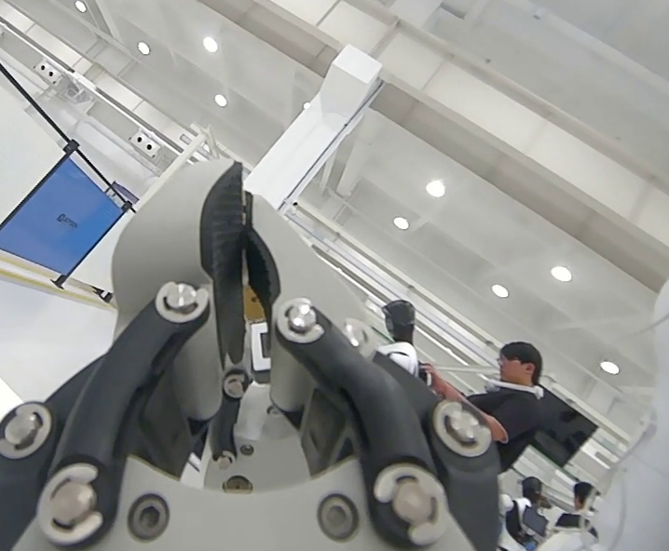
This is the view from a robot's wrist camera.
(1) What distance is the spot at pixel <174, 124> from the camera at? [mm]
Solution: The distance between the lens and the spot at pixel <174, 124> is 6831 millimeters.
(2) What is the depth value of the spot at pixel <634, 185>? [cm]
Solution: The depth of the spot at pixel <634, 185> is 506.7 centimeters.
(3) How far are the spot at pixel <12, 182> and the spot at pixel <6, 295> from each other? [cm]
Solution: Between the spot at pixel <12, 182> and the spot at pixel <6, 295>, the distance is 81.7 centimeters.
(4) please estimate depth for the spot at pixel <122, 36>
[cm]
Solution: Along the camera's viewing axis, the spot at pixel <122, 36> is 653.5 centimeters out.
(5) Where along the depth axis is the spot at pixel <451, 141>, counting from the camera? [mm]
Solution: The spot at pixel <451, 141> appears at a camera distance of 5727 millimeters.
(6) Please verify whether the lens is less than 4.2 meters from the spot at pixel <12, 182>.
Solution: yes
